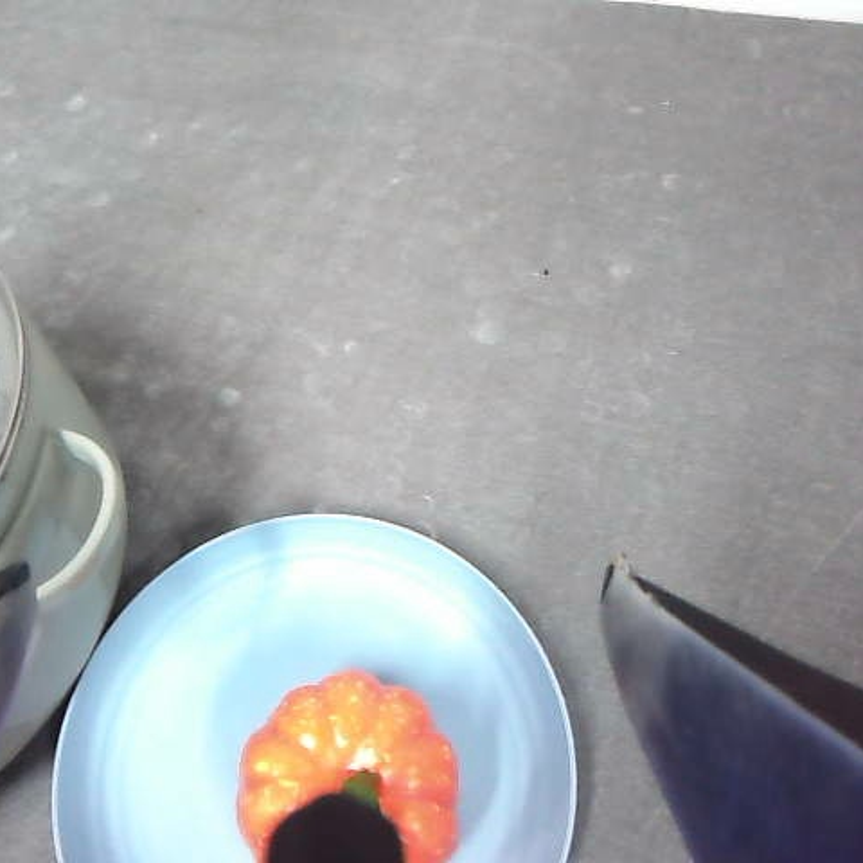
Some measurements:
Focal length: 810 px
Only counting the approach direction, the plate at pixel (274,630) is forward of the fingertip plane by nineteen centimetres.
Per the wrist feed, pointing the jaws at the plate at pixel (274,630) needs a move down.
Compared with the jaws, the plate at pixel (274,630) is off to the left.
